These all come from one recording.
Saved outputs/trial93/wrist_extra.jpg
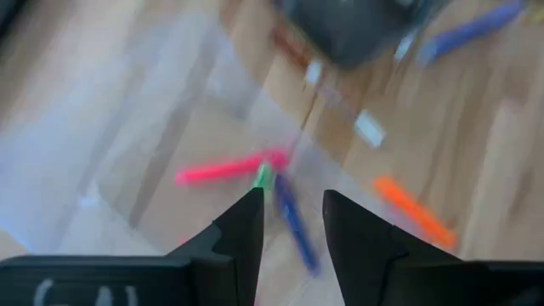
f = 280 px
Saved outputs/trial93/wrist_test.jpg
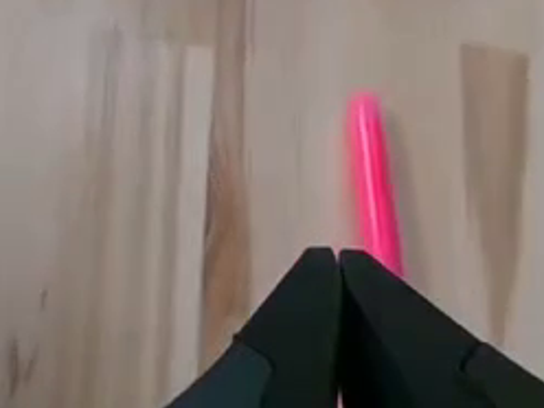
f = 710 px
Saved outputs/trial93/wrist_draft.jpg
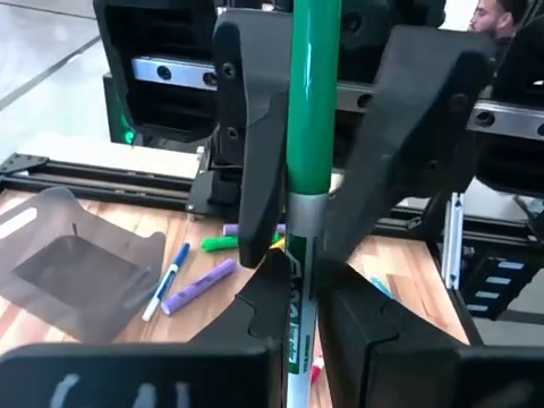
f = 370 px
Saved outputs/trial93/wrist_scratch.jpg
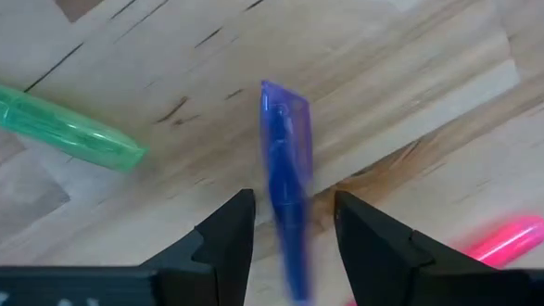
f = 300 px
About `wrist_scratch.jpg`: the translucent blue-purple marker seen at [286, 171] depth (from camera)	3.5 inches
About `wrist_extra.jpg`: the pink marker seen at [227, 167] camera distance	8.4 inches
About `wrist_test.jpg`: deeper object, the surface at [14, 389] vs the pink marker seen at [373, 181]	the pink marker seen at [373, 181]
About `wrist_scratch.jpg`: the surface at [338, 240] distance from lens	3.9 inches
